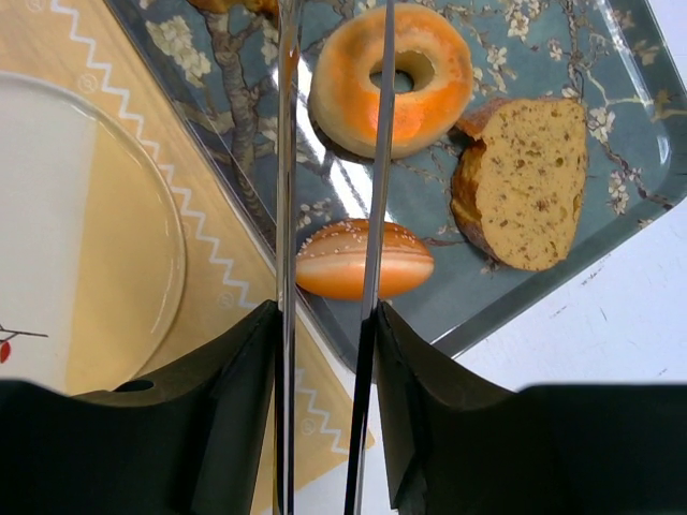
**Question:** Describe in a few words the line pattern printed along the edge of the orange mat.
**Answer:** white zigzag line

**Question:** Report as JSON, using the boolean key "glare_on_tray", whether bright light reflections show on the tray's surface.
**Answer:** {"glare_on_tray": true}

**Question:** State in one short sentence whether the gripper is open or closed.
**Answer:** The gripper is open.

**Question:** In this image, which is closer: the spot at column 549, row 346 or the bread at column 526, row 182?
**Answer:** The bread at column 526, row 182.

